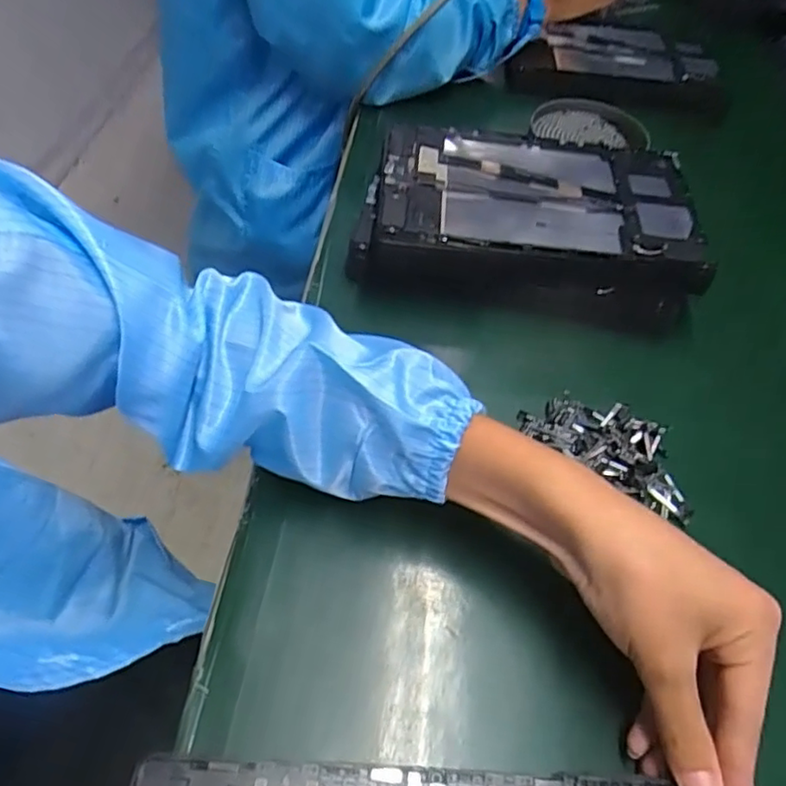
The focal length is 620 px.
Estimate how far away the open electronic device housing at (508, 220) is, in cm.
48.8
